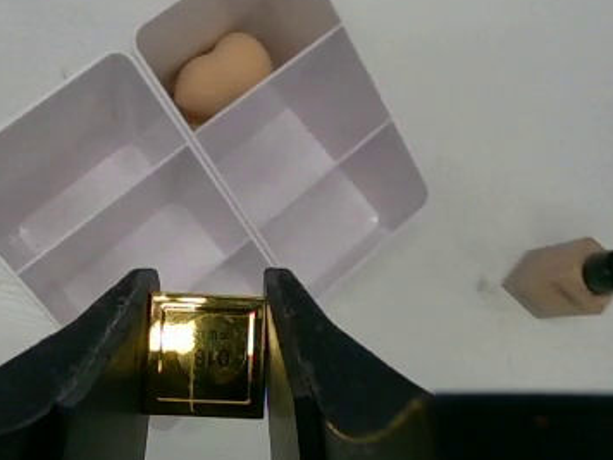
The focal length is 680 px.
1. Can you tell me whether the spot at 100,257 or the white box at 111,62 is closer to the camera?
The white box at 111,62 sits closer.
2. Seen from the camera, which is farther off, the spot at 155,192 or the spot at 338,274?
The spot at 338,274.
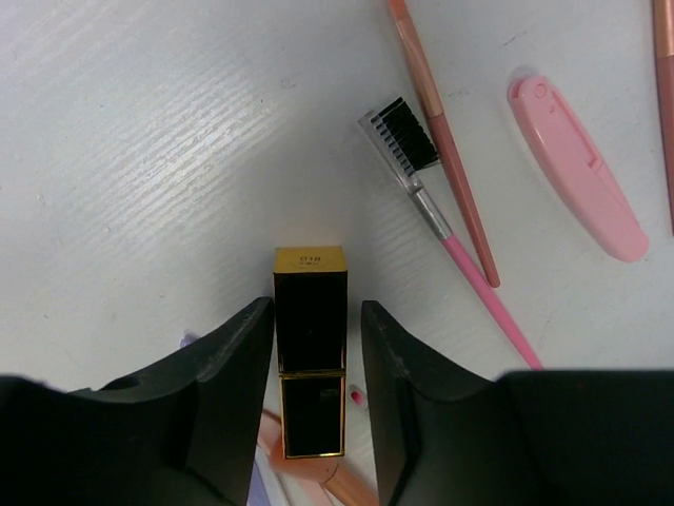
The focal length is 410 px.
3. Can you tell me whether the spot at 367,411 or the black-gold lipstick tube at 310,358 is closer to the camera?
The black-gold lipstick tube at 310,358 sits closer.
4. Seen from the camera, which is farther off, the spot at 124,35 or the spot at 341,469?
The spot at 341,469.
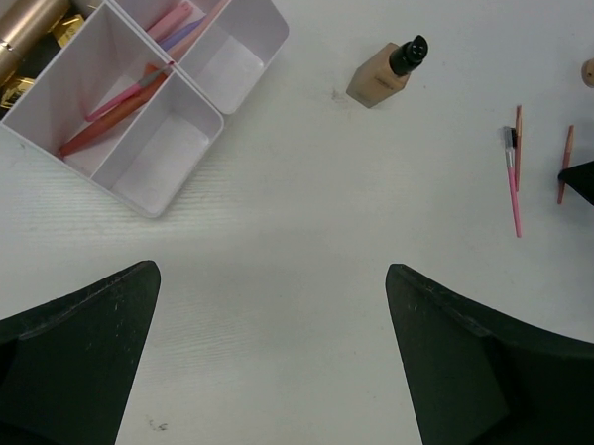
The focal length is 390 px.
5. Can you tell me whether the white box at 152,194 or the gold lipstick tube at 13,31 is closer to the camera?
The gold lipstick tube sits closer.
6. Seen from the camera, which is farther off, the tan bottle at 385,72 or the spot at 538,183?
The spot at 538,183.
